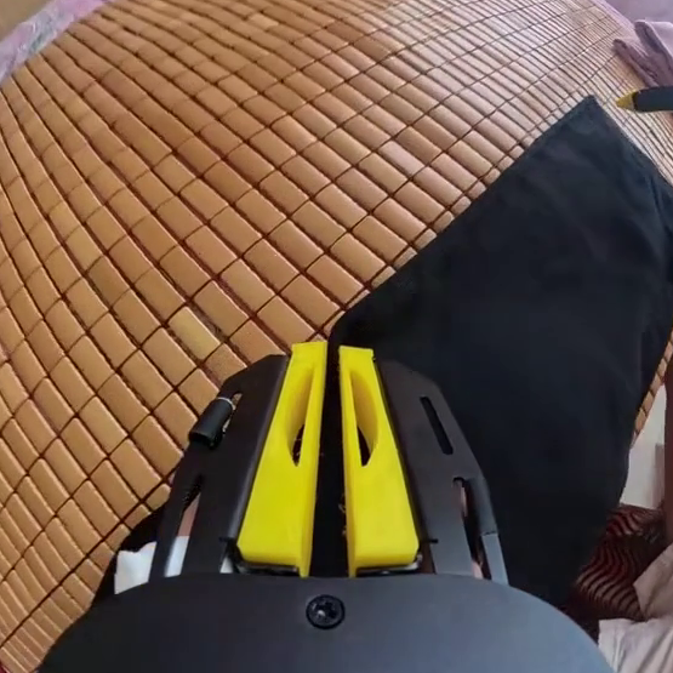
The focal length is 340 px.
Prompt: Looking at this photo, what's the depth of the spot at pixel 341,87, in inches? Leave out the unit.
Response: 12.0

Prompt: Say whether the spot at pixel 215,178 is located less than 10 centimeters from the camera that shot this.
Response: no

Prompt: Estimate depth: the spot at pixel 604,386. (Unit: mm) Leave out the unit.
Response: 255

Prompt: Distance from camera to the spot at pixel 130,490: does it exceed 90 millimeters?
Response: yes

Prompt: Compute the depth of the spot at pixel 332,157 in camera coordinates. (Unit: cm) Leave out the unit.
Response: 29.0

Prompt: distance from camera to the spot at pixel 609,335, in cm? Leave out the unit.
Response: 26.7

